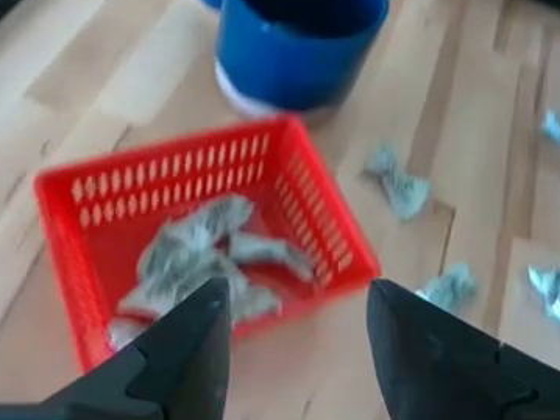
Question: what's the gap in depth from the red basket seen at (206,241) to the blue mug seen at (298,17)
Give it in inches.
Answer: 3.4 in

Question: How far is point (351,367) from me, looking through this camera? Give it in inches.
Answer: 11.6 in

Question: Find the distance between point (318,60) and the camera. Give it in inches.
Answer: 12.1 in

Question: What is the depth value of point (86,266)? Give it in inches.
Answer: 11.1 in

